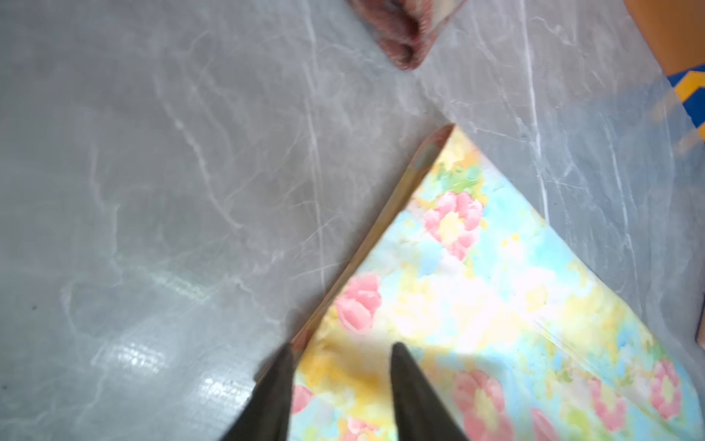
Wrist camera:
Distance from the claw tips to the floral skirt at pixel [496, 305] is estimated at 14.0 centimetres.
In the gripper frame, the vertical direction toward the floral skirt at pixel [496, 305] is down.
